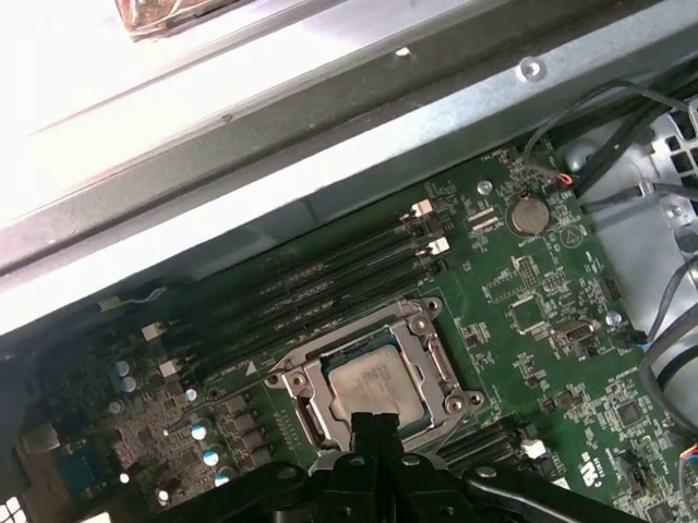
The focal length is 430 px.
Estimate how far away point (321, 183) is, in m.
0.083
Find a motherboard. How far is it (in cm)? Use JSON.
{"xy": [456, 307], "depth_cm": 23.3}
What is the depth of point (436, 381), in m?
0.226
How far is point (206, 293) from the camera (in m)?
0.230
